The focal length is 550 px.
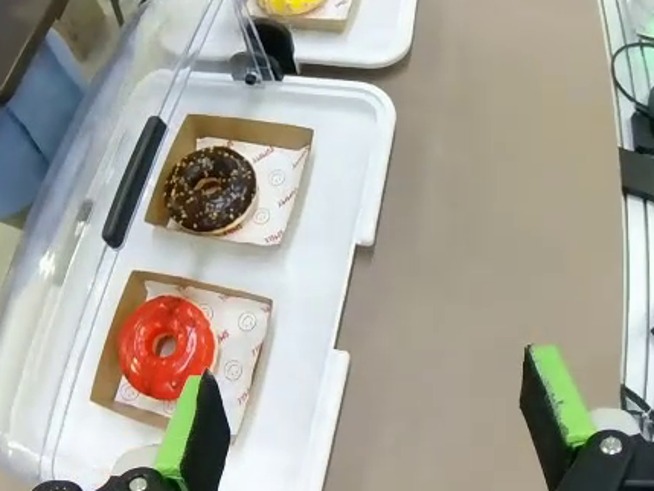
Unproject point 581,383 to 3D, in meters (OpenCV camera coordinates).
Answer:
(0.225, 0.125, 0.445)

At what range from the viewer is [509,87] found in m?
0.572

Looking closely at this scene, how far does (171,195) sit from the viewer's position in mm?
516

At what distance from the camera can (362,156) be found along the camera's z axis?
54.6cm

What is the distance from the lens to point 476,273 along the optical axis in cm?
49.6

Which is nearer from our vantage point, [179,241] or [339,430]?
[339,430]

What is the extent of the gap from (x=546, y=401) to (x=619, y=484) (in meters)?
0.031

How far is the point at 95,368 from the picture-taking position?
19.39 inches

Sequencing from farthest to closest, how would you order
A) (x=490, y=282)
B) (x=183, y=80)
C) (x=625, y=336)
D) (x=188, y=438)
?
1. (x=625, y=336)
2. (x=490, y=282)
3. (x=183, y=80)
4. (x=188, y=438)

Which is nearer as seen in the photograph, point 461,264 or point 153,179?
point 461,264

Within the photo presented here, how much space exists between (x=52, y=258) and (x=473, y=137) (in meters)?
0.415

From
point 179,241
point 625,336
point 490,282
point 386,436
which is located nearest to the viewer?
point 386,436

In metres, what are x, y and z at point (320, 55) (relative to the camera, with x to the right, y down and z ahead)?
(-0.006, -0.207, 0.579)

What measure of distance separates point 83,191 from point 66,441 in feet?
0.869

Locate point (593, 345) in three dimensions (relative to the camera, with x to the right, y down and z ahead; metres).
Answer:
(0.241, 0.093, 0.456)

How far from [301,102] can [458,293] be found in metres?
0.256

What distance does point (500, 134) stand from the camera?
549 mm

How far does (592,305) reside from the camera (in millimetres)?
470

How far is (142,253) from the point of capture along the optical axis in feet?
1.754

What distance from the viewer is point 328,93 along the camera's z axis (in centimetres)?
56.2

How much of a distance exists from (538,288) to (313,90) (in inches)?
11.95

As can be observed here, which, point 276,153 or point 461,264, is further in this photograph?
point 276,153

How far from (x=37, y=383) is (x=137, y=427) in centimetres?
16.5
